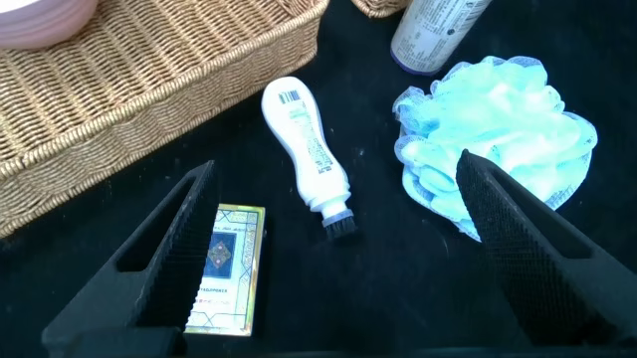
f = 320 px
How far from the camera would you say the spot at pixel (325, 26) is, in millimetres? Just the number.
359
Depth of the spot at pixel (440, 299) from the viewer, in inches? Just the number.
10.6
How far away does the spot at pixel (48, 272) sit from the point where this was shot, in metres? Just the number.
0.243
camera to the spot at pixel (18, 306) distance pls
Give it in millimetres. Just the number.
233
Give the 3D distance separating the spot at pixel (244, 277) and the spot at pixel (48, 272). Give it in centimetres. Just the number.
15.1
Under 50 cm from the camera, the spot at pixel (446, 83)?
Yes
